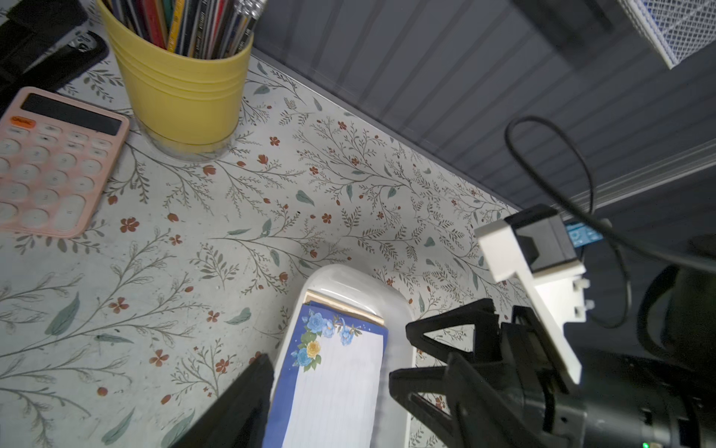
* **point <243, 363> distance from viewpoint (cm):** 27.6
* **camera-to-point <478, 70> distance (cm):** 45.2
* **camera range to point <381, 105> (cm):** 53.9
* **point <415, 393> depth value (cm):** 16.3
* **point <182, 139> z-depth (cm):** 27.5
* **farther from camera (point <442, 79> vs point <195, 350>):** point <442, 79>
